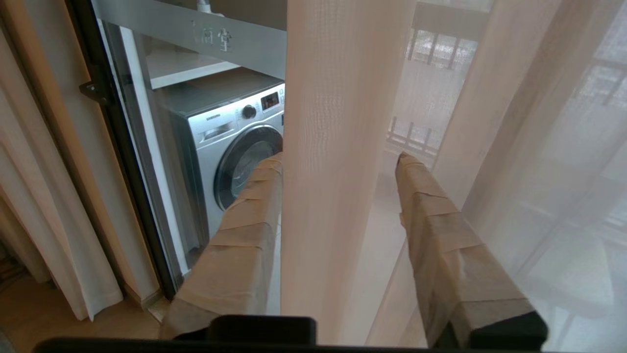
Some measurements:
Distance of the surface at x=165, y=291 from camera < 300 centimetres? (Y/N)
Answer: Y
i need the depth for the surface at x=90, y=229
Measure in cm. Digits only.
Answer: 113.1
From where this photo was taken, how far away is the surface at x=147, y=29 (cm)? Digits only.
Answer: 65.3
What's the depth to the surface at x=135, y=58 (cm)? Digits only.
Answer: 83.8
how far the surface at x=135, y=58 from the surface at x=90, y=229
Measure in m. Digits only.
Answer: 0.670
